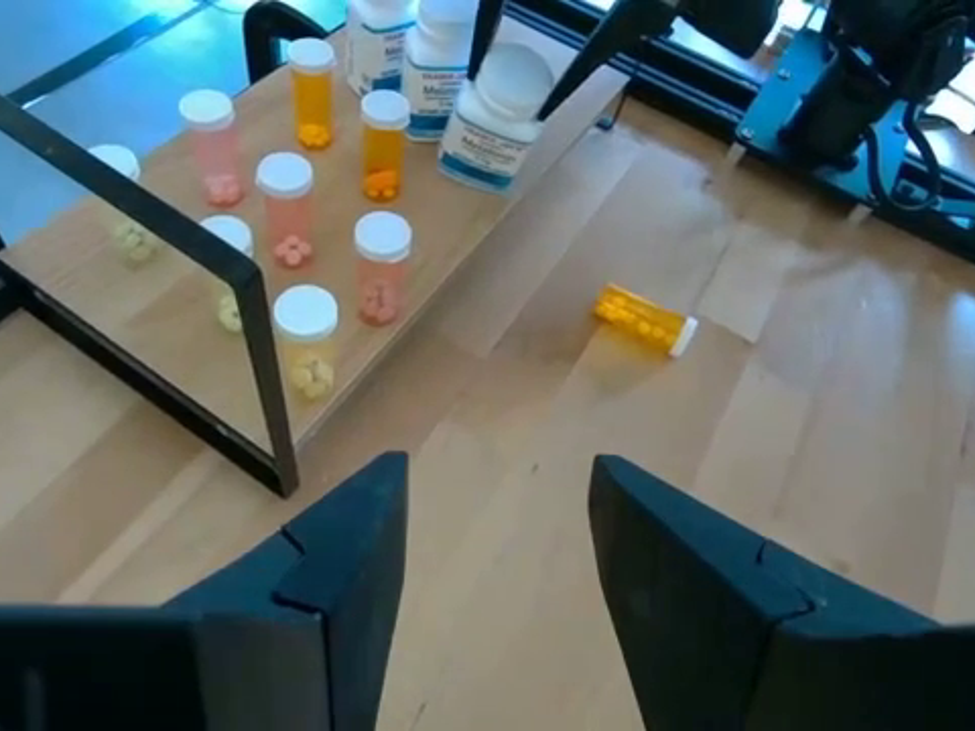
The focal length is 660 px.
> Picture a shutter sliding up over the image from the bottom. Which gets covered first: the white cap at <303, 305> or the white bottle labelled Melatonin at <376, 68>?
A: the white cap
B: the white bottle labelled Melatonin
A
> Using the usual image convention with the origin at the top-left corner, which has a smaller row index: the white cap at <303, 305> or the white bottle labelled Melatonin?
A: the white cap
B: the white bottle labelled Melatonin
B
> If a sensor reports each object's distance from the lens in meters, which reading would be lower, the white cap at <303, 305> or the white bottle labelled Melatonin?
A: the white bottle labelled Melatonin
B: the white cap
B
